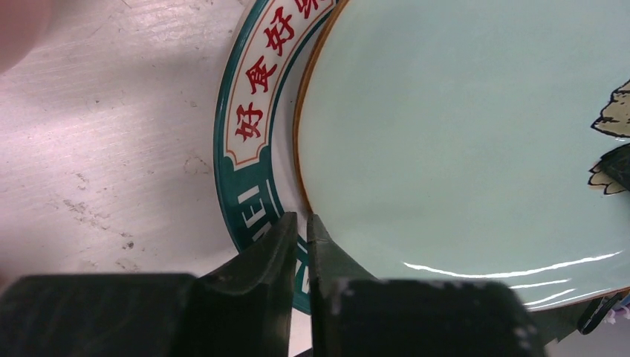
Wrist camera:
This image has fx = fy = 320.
Suppose someone pokes the pink mug so it slides left in the picture; does it go away from the centre or toward the centre of the frame?
away from the centre
After spinning the image half a turn, is the pink mug on the right-hand side?
yes
To get the light green plate located at (464, 111) more centred, should the arm rotate the camera a bit left?
no
